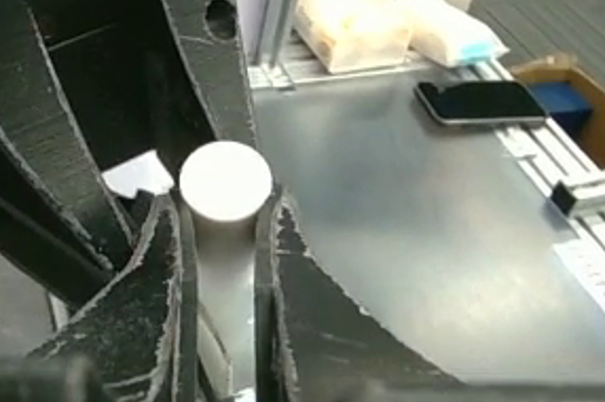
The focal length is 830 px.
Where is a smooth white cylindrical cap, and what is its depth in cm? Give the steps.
Location: (223, 178)
Edges: (180, 183), (271, 183)
Size in the image = 271 − 180 = 91 px
Actual size ≈ 1.5 cm
Depth = focal length × actual size ÷ size in the image = 830 × 1.5 ÷ 91 = 13.7 cm
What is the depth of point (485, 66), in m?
1.004
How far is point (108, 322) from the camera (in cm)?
8.9
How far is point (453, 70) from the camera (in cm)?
99.3
